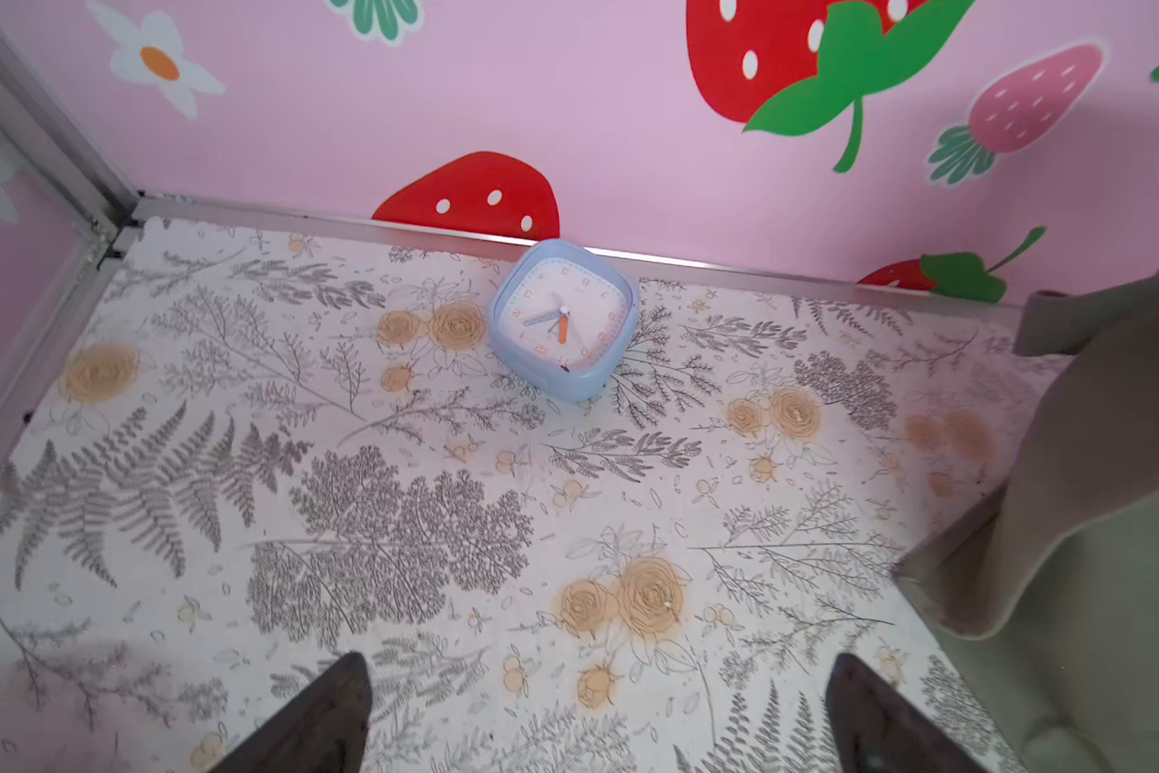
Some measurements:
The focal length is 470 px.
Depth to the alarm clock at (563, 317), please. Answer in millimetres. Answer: Roughly 315 millimetres from the viewpoint.
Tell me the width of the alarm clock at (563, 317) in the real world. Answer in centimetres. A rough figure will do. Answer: Around 10 centimetres, I'd say.
